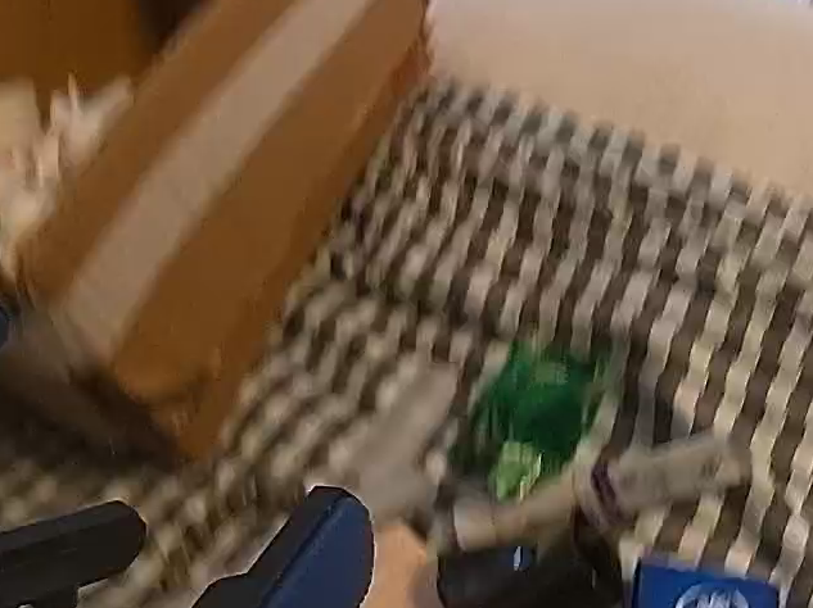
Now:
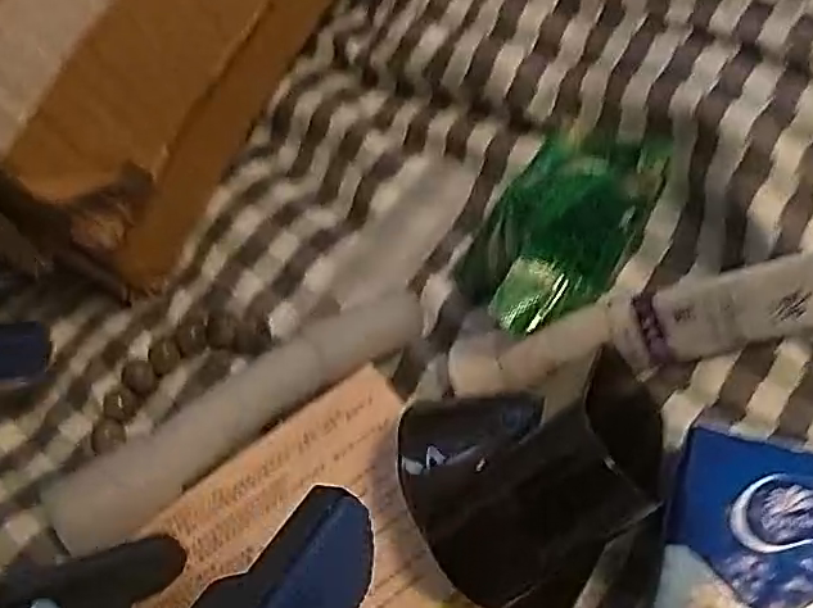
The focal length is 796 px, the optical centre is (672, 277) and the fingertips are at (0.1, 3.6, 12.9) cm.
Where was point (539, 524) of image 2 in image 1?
out of view
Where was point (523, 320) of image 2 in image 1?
[512, 491]
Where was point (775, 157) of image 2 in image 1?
[690, 360]
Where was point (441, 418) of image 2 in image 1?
[462, 559]
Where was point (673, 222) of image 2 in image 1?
[614, 412]
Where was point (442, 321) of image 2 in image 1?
[443, 489]
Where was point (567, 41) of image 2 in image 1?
[525, 268]
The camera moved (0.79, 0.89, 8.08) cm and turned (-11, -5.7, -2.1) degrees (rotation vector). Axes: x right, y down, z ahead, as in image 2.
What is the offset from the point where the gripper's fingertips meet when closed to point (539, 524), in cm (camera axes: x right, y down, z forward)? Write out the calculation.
Same point in image 1: out of view, so can't triangulate
Depth by eye: about 15.1 cm
Right of the camera: about -2.6 cm
Down from the camera: about 4.9 cm
From the fingertips = (right, down, depth) - fingertips = (-2.6, 4.9, 15.1) - (0.1, 3.6, 12.9) = (-2.7, 1.3, 2.2) cm
Between the fingers? no
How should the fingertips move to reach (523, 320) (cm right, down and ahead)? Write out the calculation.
Same point in image 1: (512, 491)
Lens distortion: too large to triangulate
Depth by eye: about 20.6 cm
Right of the camera = (x - centre x) * depth / focal length = (523 - 672) * 20.6 / 796 = -3.9 cm
Down from the camera = (y - centre y) * depth / focal length = (320 - 277) * 20.6 / 796 = 1.1 cm
From the fingertips = (right, down, depth) - fingertips = (-3.9, 1.1, 20.6) - (0.1, 3.6, 12.9) = (-4.0, -2.5, 7.7) cm
Between the fingers? no
